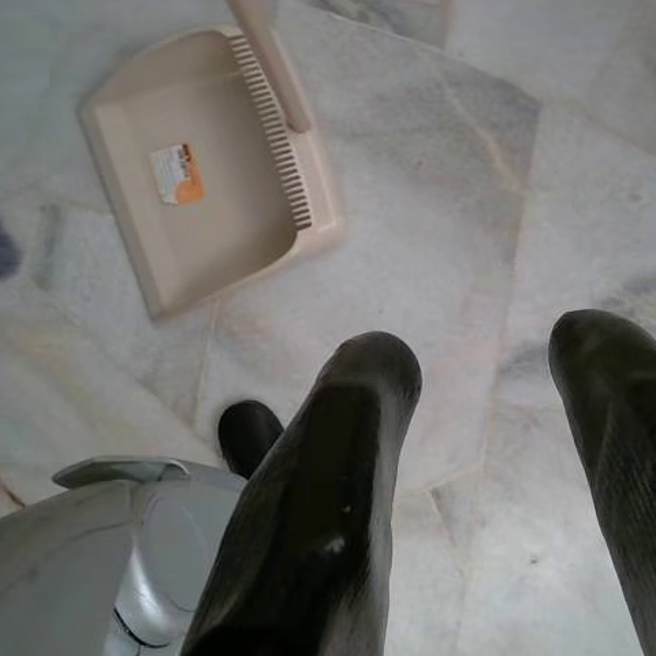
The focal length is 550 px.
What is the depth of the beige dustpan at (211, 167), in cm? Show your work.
Actual size ≈ 25.2 cm
Endpoints: (161, 44), (255, 274)
Size in pixels = √((255 - 161)² + (274 - 44)²) = 248 px
Depth = focal length × actual size / size in pixels = 550 × 25.2 / 248 = 55.9 cm
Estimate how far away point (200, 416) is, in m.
0.625
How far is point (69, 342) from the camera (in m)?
0.615
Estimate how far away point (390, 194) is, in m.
0.641
